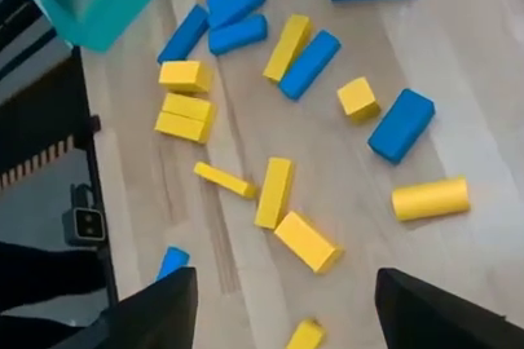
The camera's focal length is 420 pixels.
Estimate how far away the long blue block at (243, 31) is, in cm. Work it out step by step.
Actual size ≈ 7.4 cm
Edges: (209, 44), (265, 24)
Apparent size = √((265 - 209)² + (44 - 24)²) = 59 px
Distance = focal length × actual size / apparent size = 420 × 7.4 / 59 = 52.7 cm
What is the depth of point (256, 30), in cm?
48.5
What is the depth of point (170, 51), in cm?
54.7
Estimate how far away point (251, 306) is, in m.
0.456
